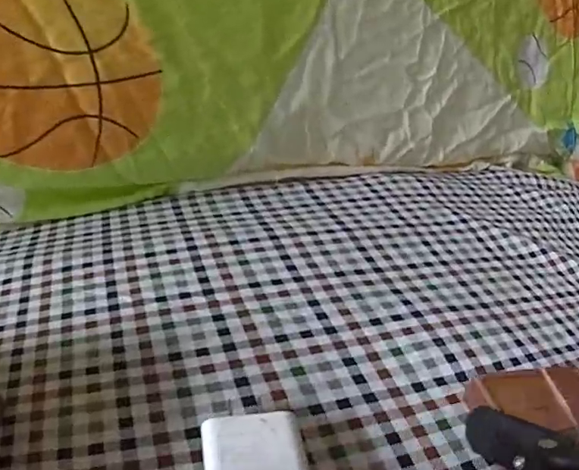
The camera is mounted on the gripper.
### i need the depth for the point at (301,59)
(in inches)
13.5 in, roughly.

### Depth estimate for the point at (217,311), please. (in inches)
Roughly 9.8 in from the viewpoint.

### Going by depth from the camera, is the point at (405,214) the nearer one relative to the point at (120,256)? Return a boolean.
false

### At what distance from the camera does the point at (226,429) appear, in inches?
About 6.1 in.

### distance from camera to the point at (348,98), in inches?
I'd estimate 14.9 in.

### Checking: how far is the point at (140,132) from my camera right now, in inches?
Depth: 12.2 in.

